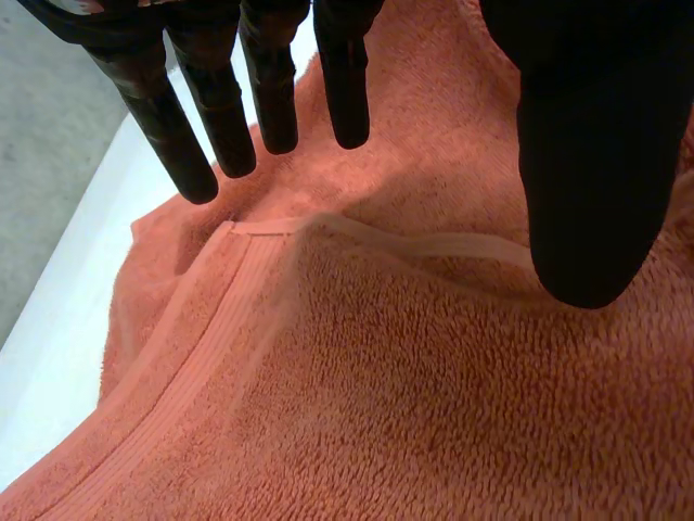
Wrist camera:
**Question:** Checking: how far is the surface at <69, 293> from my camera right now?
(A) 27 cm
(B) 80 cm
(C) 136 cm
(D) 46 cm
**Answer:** (D) 46 cm

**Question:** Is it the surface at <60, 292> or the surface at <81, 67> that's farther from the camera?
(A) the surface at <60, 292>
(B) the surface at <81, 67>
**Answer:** (B) the surface at <81, 67>

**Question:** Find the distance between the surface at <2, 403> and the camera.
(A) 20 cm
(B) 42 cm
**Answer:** (B) 42 cm

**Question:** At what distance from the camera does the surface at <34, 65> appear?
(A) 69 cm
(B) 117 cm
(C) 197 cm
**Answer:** (A) 69 cm

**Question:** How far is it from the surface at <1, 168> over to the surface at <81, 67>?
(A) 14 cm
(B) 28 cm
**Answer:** (B) 28 cm

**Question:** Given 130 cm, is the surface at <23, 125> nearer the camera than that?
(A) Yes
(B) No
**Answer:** (A) Yes

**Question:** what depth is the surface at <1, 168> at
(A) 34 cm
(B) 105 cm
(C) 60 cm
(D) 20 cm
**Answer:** (C) 60 cm

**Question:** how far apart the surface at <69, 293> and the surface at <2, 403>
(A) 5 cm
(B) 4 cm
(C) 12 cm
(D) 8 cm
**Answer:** (C) 12 cm

